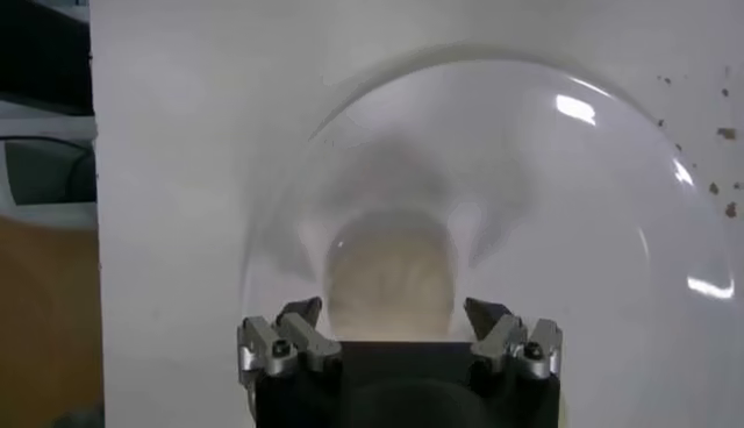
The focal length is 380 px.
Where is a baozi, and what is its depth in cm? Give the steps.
Location: (390, 279)
Opposite edges: (327, 276), (453, 276)
Size in pixels = 453 - 327 = 126 px
Actual size ≈ 8.4 cm
Depth = focal length * actual size / size in pixels = 380 * 8.4 / 126 = 25.3 cm
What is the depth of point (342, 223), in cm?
25.0
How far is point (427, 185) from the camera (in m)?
0.254
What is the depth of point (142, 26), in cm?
24.8
